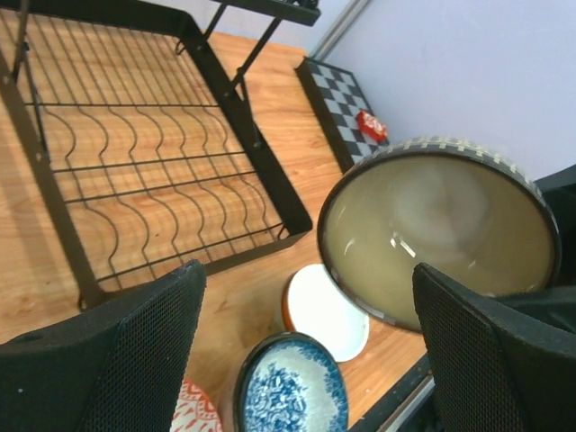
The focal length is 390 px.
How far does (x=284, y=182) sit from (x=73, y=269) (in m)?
0.283

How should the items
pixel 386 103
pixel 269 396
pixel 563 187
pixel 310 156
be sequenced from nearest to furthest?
pixel 563 187 < pixel 269 396 < pixel 310 156 < pixel 386 103

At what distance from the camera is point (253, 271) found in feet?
1.707

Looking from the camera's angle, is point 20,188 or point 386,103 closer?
point 20,188

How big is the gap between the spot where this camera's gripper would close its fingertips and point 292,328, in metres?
0.288

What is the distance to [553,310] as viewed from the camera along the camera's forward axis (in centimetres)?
16.1

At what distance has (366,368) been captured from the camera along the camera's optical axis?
54.0 cm

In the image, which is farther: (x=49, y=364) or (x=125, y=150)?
(x=125, y=150)

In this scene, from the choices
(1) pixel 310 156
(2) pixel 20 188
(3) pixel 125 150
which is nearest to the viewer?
(2) pixel 20 188

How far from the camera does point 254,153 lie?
58.4 centimetres

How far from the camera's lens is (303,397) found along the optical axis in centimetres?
39.1

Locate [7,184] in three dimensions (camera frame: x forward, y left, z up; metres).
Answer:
(0.405, 0.283, 0.032)

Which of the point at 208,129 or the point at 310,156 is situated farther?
the point at 310,156

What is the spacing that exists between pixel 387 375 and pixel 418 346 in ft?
0.326

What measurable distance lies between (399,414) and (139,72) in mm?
617

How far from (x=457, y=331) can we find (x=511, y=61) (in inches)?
30.02

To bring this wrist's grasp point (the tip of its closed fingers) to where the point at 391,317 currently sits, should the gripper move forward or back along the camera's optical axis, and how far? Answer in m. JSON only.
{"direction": "forward", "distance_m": 0.061}

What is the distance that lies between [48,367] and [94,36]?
2.051 ft

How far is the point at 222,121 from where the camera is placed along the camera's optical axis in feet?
2.004

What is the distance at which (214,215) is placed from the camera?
529 mm

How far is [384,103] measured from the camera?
2.908 ft

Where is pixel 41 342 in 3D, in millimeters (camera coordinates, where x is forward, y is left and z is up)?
(72, 45, -23)

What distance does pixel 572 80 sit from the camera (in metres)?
0.631

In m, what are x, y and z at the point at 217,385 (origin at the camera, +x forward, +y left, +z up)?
(0.415, 0.075, -0.181)

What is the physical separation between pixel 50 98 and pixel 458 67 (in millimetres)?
703

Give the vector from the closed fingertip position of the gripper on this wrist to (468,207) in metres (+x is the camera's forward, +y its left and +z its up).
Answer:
(0.026, -0.076, 0.024)

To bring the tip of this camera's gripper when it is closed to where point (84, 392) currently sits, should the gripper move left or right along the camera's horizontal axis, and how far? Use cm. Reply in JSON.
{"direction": "left", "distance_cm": 4.6}
